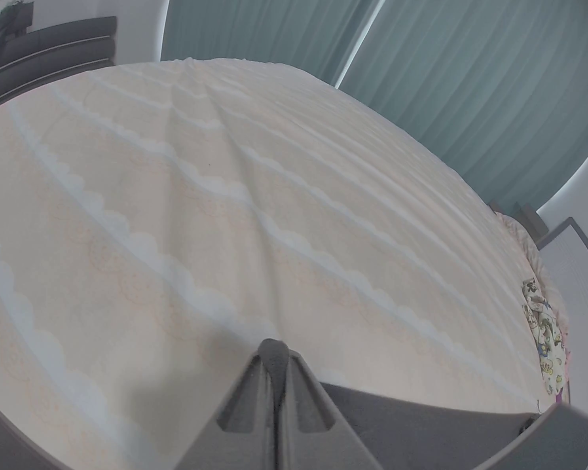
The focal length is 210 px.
camera proximity pixel [380, 359] vs pixel [434, 240] ... pixel [380, 359]
pixel [101, 173] to pixel [434, 240] straight line ... 0.384 meters
pixel [232, 255] / pixel [108, 189] distance ... 0.106 meters
depth diff pixel [108, 189] - pixel [122, 366] ... 0.049 meters
